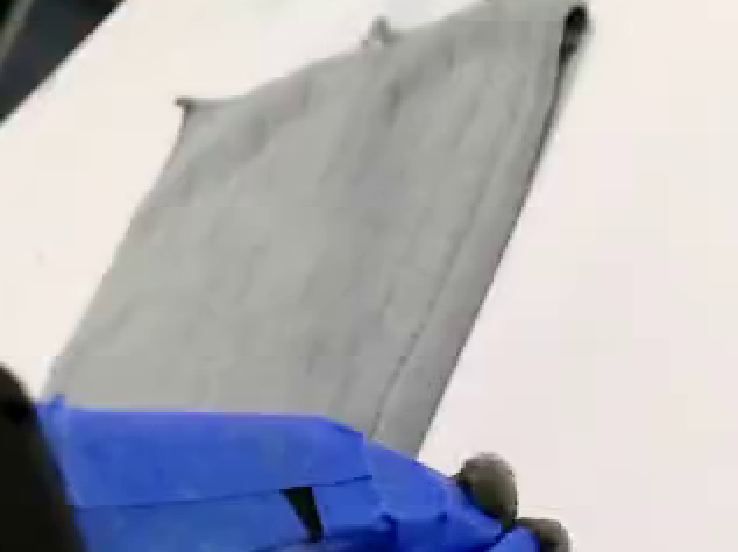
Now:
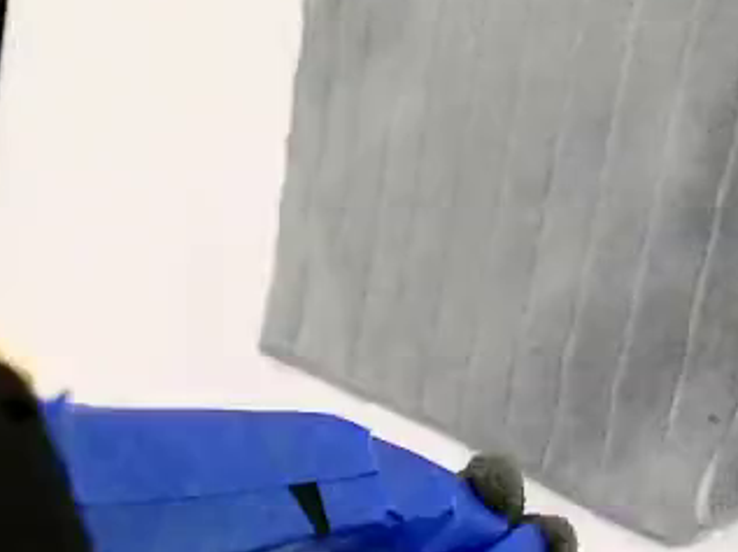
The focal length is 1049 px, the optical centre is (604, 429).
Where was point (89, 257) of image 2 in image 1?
out of view
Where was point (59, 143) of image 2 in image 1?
out of view
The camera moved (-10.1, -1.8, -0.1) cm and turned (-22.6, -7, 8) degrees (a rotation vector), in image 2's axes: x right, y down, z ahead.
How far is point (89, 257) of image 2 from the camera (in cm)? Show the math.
In image 1: out of view, so can't triangulate
Depth ≈ 41.8 cm
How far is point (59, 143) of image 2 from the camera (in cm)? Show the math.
In image 1: out of view, so can't triangulate
Depth ≈ 41.5 cm
